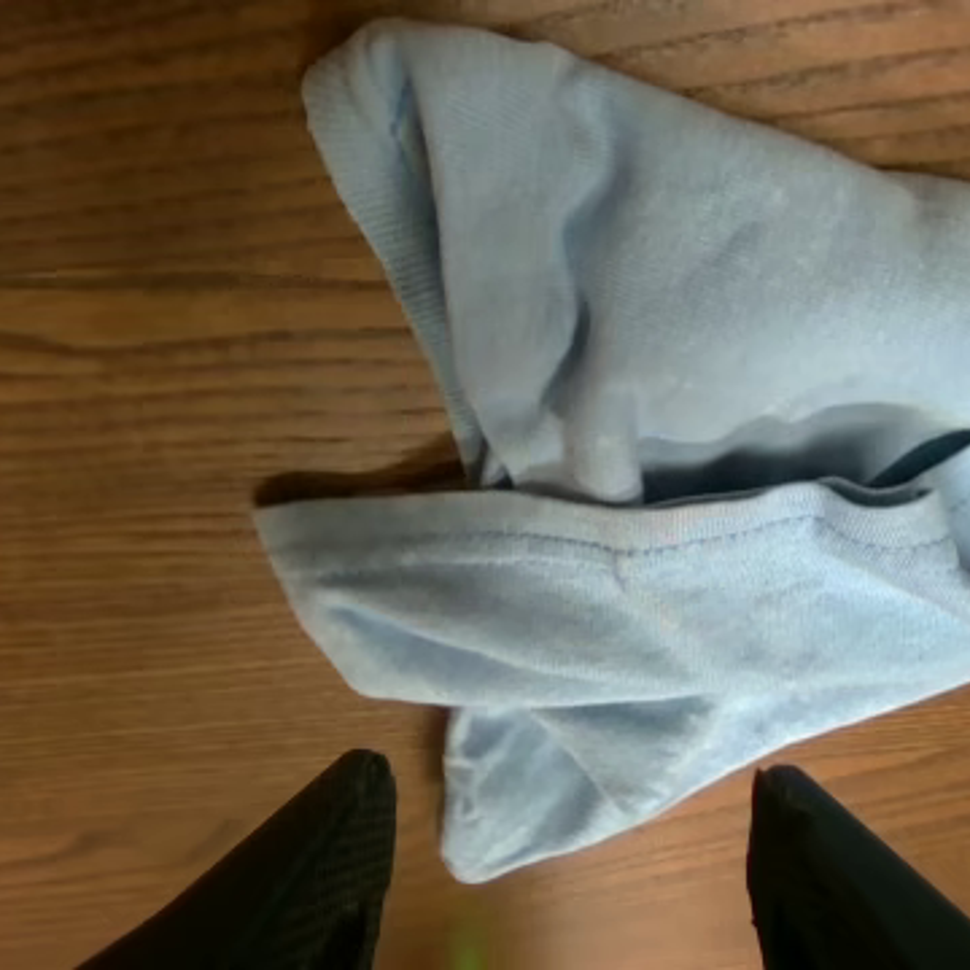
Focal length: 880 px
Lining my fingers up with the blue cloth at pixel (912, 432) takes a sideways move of 0.06 m to the right.
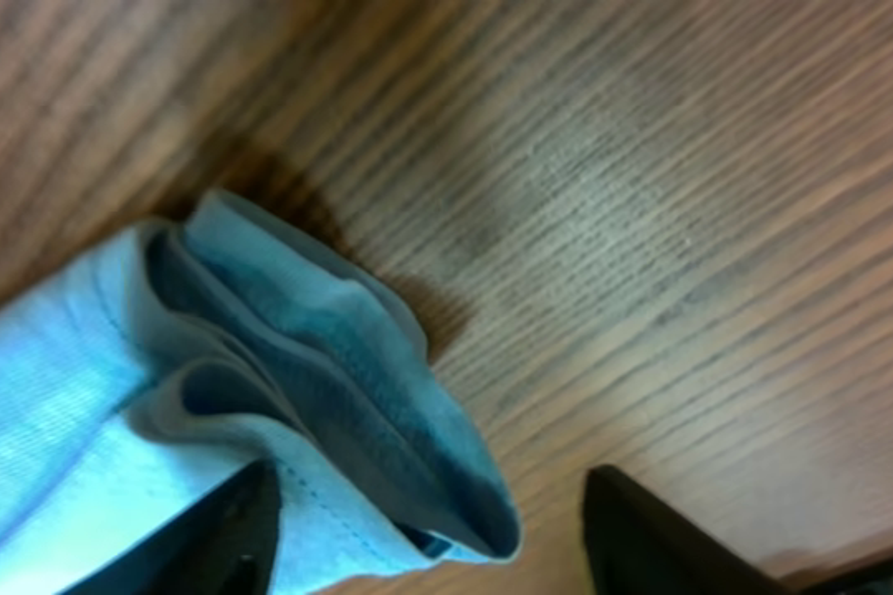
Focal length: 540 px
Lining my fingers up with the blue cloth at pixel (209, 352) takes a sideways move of 0.04 m to the left.
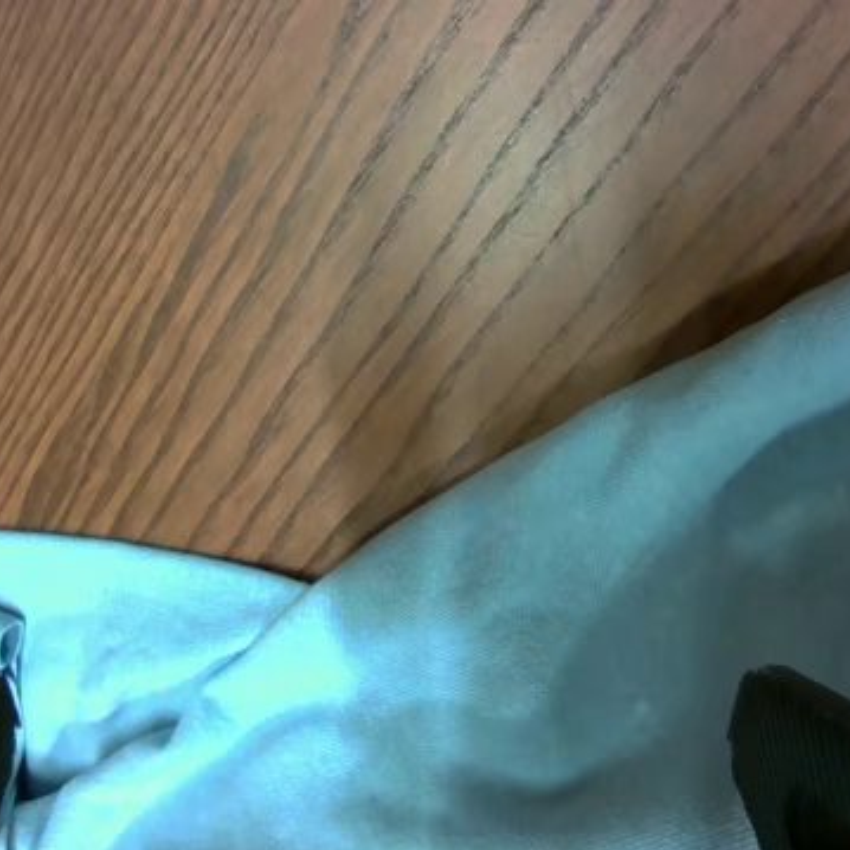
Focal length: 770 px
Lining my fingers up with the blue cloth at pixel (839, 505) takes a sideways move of 0.08 m to the right.
